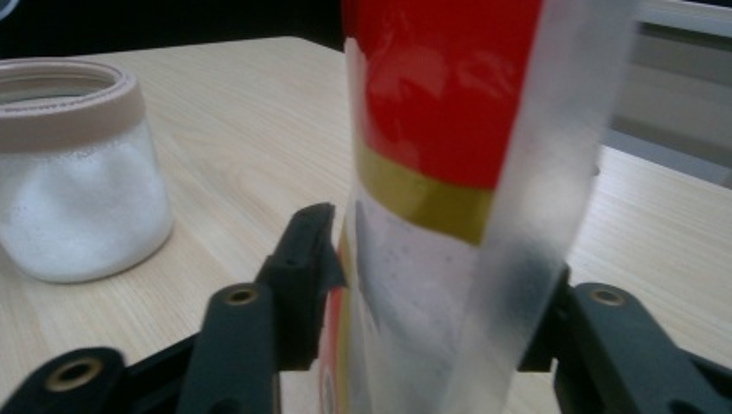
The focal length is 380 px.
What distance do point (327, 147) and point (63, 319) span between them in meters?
0.226

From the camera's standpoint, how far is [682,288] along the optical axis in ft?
0.734

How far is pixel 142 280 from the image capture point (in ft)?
0.652

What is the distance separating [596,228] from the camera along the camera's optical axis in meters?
0.270

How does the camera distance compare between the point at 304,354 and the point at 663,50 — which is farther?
the point at 663,50

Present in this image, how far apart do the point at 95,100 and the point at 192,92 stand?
0.296 metres

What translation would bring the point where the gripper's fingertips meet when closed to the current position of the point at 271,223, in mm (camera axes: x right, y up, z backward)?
(-70, -4, -134)

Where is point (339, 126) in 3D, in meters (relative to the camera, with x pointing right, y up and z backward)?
(-0.026, 0.081, -0.380)

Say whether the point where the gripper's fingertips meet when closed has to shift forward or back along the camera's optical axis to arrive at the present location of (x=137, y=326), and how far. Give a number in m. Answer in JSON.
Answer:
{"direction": "forward", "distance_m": 0.063}

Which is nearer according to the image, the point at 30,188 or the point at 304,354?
the point at 304,354

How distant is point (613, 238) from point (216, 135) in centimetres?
33.4

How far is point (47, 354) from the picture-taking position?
0.532ft

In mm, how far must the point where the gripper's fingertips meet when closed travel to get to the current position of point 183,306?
132

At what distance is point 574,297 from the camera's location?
7.0 centimetres

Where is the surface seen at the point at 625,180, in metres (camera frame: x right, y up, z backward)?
(0.234, 0.024, -0.335)

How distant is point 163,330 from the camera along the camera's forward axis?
0.175 metres

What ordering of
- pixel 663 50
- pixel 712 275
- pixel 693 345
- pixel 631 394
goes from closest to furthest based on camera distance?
pixel 631 394 < pixel 693 345 < pixel 712 275 < pixel 663 50

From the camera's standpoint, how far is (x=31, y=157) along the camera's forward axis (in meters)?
0.151

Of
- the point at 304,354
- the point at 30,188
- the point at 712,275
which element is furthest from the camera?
the point at 712,275

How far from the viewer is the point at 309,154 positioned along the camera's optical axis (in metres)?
0.328

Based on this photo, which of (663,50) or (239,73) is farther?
(663,50)

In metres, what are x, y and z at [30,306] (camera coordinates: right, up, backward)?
(-0.163, -0.048, -0.182)

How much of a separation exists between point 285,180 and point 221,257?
0.092 metres

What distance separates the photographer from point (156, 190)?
0.676 feet

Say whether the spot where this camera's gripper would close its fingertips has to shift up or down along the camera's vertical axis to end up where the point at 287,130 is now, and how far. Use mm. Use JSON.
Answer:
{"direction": "up", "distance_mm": 81}

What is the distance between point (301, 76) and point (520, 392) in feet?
1.476

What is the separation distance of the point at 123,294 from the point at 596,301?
208mm
